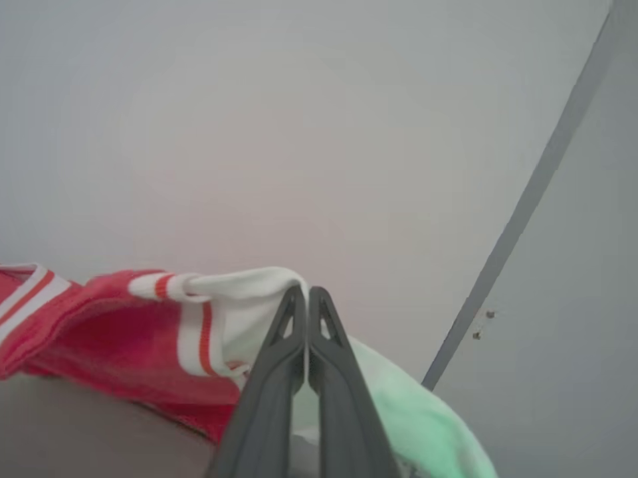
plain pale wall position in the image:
(211, 132)
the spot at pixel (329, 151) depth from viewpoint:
36.7cm
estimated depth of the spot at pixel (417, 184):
36.8cm
